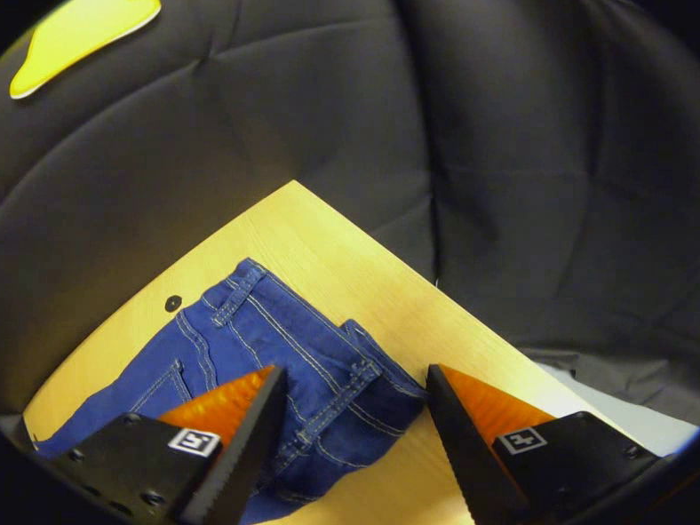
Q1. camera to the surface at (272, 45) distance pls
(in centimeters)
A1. The surface at (272, 45) sits about 21.1 centimeters away.

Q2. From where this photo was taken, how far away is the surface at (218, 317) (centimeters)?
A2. Roughly 18.4 centimeters from the viewpoint.

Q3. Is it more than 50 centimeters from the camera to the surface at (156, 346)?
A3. No.

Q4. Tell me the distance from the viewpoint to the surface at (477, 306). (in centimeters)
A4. Roughly 56.3 centimeters from the viewpoint.

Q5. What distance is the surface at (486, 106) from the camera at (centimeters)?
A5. Estimated at 27.8 centimeters.

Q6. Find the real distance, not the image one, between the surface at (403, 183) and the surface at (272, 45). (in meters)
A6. I get 0.297 meters.

